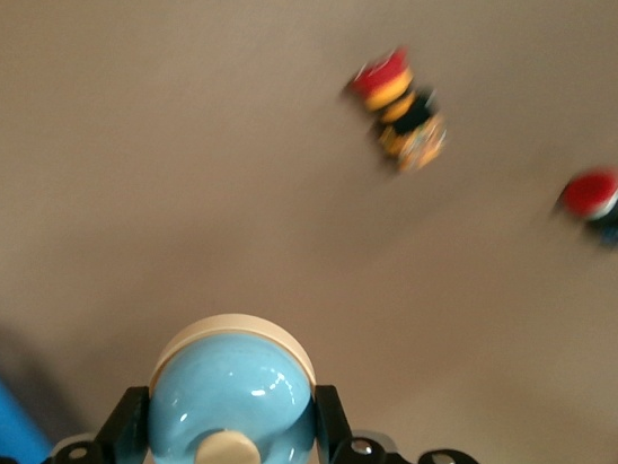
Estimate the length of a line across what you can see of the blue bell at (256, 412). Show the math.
Physical size ≈ 5.3 cm
Endpoints: (149, 412), (314, 412)
Size in pixels = 314 − 149 = 165 px
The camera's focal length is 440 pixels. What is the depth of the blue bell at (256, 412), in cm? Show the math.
Depth = focal length × physical size / size in pixels = 440 × 5.3 / 165 = 14.1 cm
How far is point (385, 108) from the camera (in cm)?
30.7
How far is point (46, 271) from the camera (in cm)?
30.9
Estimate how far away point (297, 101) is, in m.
0.315
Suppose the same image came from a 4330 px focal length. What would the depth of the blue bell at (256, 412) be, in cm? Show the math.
Depth = focal length × physical size / size in pixels = 4330 × 5.3 / 165 = 139.1 cm
